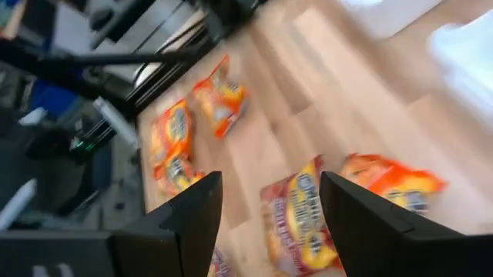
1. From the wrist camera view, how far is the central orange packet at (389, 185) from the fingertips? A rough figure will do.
0.21m
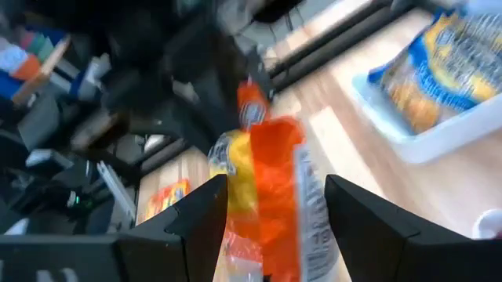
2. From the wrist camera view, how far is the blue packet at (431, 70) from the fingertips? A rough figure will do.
0.30m
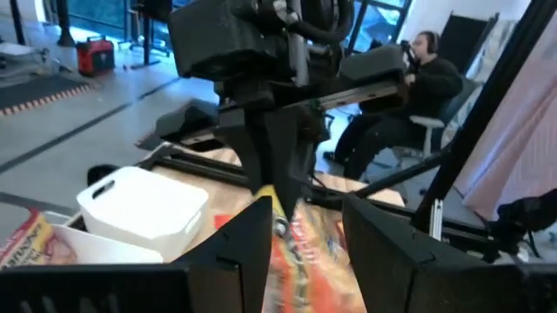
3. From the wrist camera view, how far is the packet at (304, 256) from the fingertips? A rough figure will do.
0.07m
